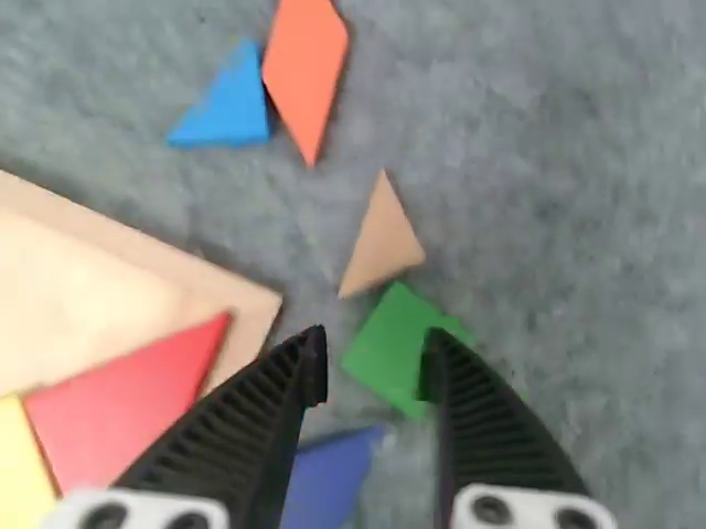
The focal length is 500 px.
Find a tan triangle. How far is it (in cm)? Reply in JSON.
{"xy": [380, 240], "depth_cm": 18.5}
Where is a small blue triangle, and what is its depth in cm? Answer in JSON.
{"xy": [230, 106], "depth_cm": 18.1}
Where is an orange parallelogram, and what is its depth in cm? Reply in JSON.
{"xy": [305, 69], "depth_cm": 18.3}
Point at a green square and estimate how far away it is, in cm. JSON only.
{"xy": [389, 349], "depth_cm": 18.1}
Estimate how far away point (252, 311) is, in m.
0.182
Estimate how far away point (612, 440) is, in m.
0.199
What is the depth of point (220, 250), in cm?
18.6
